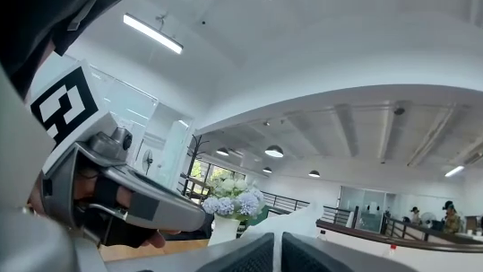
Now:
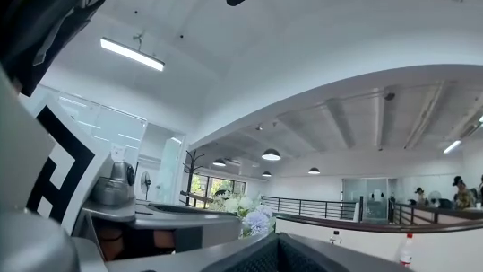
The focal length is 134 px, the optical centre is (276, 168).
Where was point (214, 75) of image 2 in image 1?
[230, 65]
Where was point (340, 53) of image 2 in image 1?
[355, 61]
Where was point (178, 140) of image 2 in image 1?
[186, 124]
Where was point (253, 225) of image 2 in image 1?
[243, 203]
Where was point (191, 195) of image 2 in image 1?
[190, 178]
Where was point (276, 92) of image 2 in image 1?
[287, 90]
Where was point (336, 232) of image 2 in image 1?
[322, 232]
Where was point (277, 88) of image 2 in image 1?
[289, 87]
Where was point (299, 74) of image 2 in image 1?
[313, 76]
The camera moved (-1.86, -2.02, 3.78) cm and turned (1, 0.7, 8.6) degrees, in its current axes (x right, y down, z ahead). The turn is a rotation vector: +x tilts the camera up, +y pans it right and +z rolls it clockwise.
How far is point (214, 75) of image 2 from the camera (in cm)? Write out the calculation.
In image 1: (230, 65)
Lens distortion: too large to triangulate
Depth ≈ 250.0 cm
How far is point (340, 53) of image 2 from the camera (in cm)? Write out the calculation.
In image 1: (355, 61)
Lens distortion: too large to triangulate
Depth ≈ 103.6 cm
